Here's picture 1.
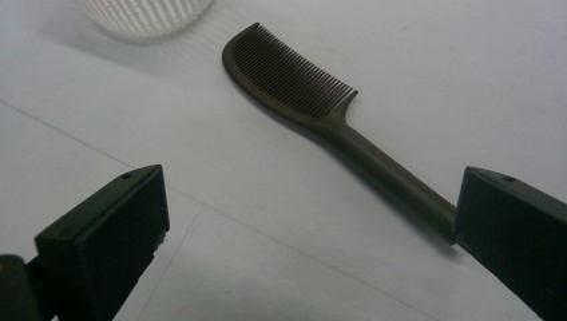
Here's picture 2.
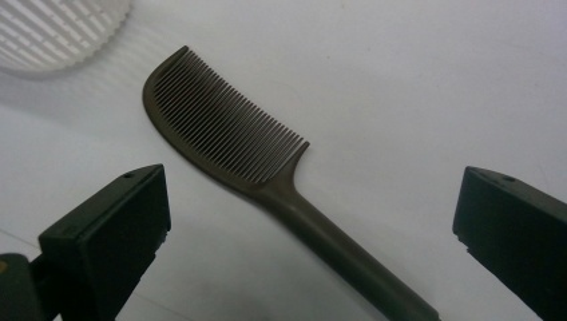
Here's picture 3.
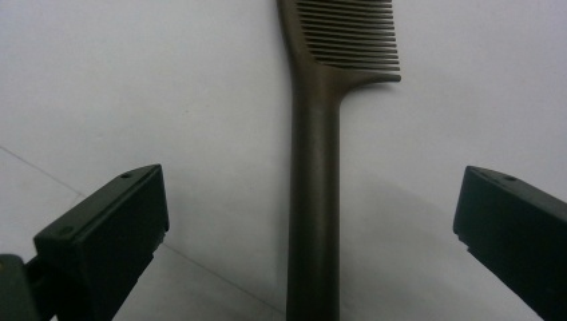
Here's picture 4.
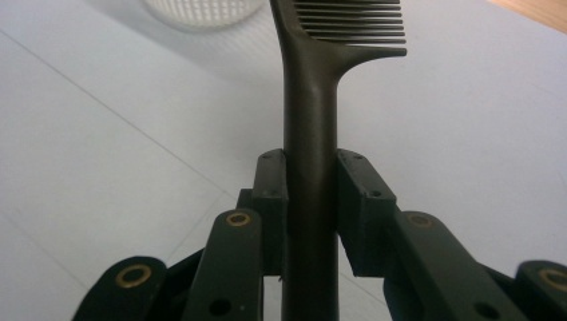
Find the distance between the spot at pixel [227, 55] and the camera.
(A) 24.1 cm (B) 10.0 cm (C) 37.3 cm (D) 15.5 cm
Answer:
(A) 24.1 cm
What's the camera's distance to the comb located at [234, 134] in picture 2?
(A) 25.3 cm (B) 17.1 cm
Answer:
(B) 17.1 cm
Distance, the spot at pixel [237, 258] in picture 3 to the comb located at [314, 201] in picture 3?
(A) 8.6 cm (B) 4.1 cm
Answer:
(B) 4.1 cm
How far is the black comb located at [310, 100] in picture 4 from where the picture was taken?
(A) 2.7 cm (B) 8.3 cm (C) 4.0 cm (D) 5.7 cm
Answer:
(B) 8.3 cm
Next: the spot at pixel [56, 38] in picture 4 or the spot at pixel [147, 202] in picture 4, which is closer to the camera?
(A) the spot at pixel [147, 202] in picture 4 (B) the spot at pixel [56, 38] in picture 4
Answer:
(A) the spot at pixel [147, 202] in picture 4
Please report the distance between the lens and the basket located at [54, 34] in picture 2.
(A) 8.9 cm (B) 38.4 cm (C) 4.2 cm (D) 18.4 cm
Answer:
(D) 18.4 cm
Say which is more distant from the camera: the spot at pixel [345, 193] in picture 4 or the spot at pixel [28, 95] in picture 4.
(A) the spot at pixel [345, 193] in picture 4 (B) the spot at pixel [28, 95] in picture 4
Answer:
(B) the spot at pixel [28, 95] in picture 4
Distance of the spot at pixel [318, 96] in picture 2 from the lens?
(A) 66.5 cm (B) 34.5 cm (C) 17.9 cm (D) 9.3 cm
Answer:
(C) 17.9 cm
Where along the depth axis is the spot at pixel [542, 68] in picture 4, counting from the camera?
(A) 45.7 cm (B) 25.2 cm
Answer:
(B) 25.2 cm
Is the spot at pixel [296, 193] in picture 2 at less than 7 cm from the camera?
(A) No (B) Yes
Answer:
(A) No
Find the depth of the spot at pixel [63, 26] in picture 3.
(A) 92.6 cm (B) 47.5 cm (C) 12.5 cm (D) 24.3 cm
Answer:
(C) 12.5 cm
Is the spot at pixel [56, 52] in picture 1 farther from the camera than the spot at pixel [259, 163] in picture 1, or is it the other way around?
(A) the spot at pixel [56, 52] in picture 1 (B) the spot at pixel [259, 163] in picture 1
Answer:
(A) the spot at pixel [56, 52] in picture 1
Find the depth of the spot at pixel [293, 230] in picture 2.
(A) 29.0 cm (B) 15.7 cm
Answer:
(B) 15.7 cm
